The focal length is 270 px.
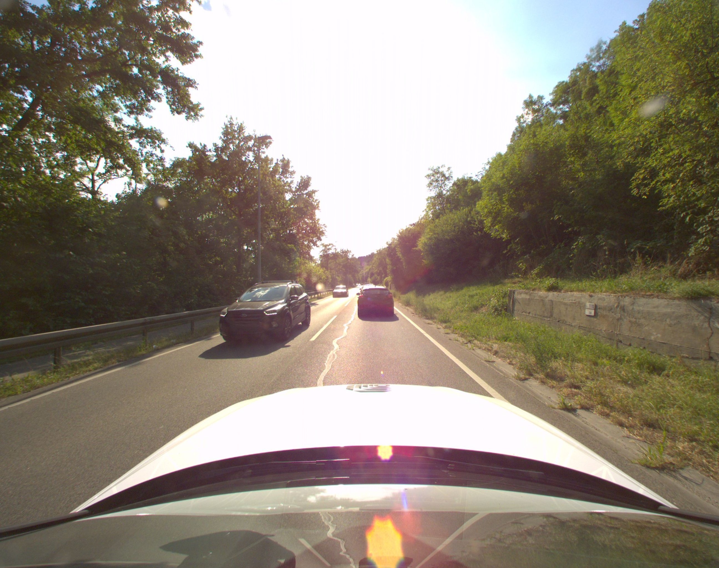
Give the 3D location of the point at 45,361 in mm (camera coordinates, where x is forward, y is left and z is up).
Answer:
(6211, 7378, -1806)

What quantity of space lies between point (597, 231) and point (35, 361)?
15.5 metres

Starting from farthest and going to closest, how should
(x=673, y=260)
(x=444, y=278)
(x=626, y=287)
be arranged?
(x=444, y=278) → (x=673, y=260) → (x=626, y=287)

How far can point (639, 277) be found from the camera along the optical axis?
654cm

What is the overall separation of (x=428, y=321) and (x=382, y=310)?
8.21 ft

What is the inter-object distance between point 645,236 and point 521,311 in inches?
163

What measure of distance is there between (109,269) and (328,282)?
54.6m

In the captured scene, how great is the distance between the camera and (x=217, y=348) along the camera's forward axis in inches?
270

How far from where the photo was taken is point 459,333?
791 centimetres

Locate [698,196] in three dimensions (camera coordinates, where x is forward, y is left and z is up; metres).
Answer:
(5.74, -7.12, 1.80)

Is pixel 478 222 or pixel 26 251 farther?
pixel 478 222

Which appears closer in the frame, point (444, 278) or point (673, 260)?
point (673, 260)

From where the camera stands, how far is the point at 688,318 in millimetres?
4013

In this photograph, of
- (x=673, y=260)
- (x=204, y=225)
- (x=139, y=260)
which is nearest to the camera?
(x=673, y=260)

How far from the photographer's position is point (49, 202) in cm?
756

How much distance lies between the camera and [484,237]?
721 inches

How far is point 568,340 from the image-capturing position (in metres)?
5.85

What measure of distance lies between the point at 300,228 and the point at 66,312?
82.2 feet

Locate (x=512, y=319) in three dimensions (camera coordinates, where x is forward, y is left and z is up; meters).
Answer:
(8.31, -4.57, -1.12)

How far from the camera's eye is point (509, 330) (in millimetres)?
6437

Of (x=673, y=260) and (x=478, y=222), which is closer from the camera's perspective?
(x=673, y=260)

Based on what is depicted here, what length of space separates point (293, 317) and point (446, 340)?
5.12 metres

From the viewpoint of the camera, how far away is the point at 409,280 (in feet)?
133
